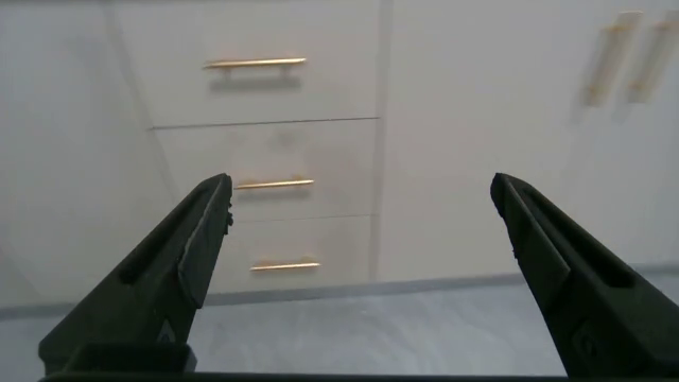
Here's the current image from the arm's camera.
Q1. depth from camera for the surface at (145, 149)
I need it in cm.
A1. Close to 65.4 cm.

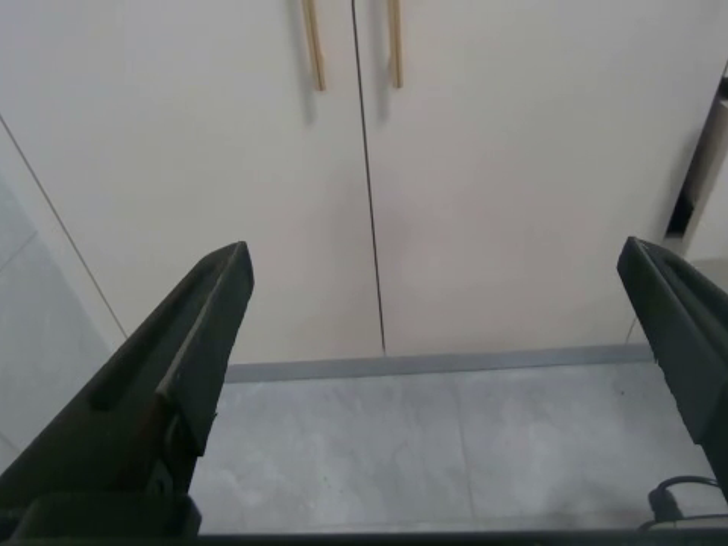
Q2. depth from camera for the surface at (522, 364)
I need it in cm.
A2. Close to 91.0 cm.

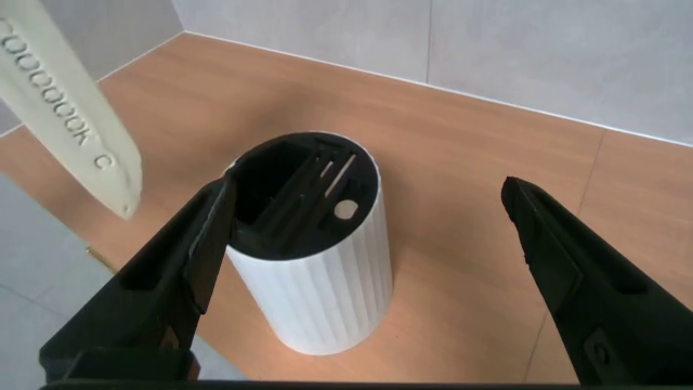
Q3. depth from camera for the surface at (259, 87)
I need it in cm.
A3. Close to 80.9 cm.

